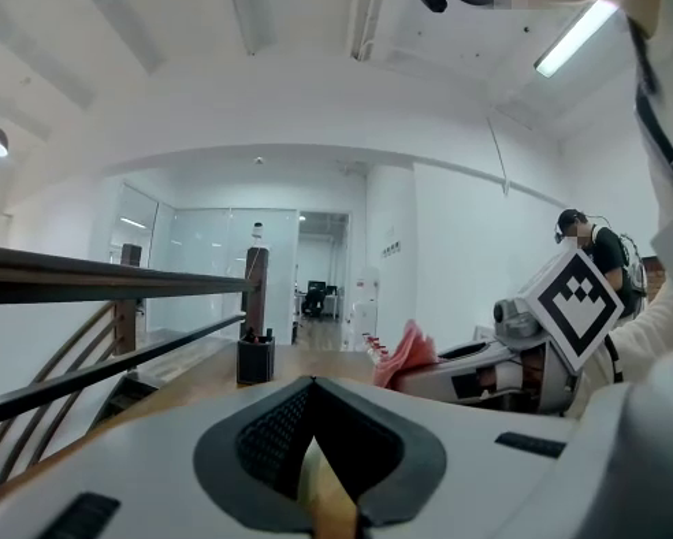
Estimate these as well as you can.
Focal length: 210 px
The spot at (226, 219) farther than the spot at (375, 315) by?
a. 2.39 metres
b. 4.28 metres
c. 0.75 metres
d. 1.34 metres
c
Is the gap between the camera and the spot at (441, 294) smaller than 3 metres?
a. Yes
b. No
a
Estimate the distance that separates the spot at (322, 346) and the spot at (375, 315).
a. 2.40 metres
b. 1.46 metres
b
